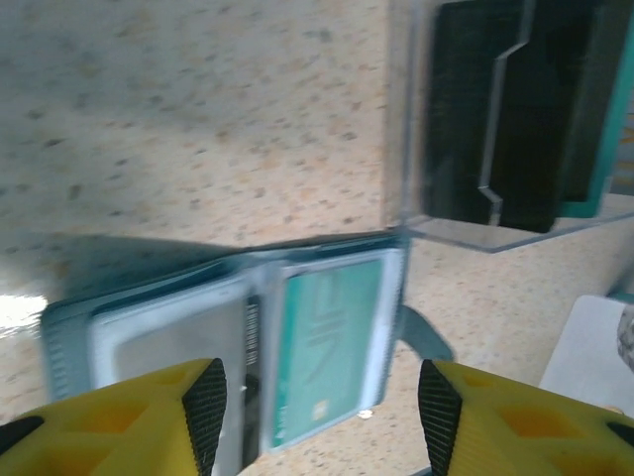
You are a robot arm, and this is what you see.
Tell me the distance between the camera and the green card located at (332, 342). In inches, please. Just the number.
6.9
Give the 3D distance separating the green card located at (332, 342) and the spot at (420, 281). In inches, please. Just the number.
2.7
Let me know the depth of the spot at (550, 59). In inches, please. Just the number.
5.5
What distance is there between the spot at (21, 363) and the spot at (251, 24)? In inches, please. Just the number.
5.0
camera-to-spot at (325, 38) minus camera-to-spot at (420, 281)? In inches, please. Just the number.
-3.1
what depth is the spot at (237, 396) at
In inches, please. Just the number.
6.0
